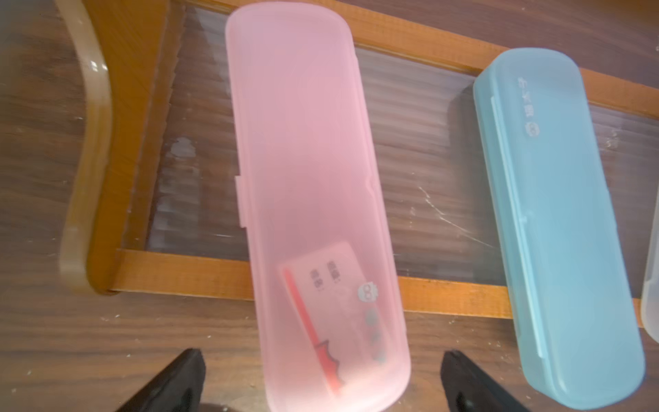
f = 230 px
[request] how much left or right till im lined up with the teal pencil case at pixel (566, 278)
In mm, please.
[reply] 149 millimeters right
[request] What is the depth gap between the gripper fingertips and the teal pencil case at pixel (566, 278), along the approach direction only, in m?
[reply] 0.053 meters
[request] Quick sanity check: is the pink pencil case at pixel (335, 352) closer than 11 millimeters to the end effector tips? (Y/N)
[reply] N
